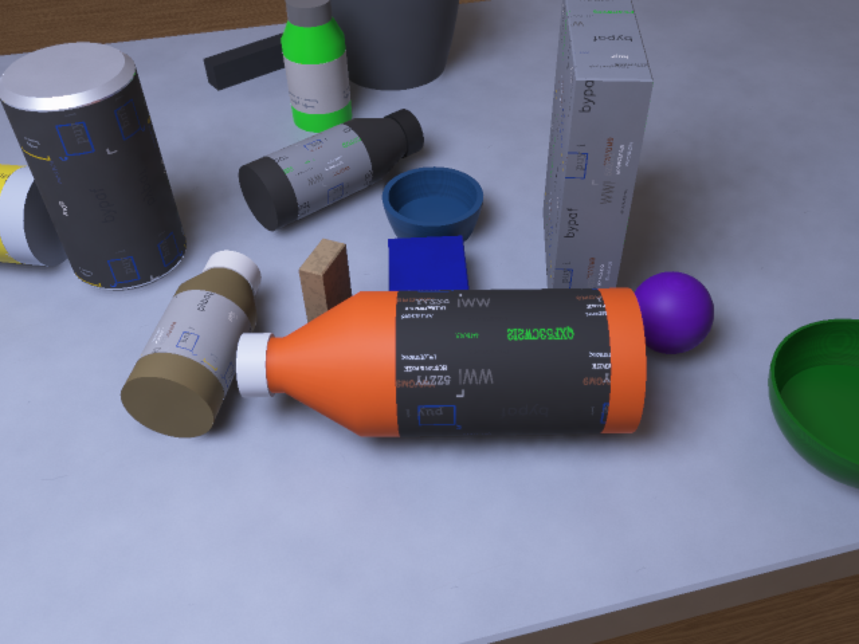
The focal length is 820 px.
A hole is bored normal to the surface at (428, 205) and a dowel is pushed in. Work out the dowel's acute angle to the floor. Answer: 90 deg
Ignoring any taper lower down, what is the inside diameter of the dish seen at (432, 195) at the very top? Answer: 54 mm
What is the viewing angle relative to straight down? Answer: 46 deg
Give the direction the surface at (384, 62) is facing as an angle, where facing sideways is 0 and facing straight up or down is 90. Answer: 12 deg
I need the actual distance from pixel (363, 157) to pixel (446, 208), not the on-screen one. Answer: 61 mm
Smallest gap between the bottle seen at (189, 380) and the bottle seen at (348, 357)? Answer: 9 mm
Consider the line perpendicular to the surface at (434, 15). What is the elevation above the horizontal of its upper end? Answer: 7 deg
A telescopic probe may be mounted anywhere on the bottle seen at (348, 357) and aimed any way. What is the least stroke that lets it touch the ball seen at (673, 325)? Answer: 13 mm
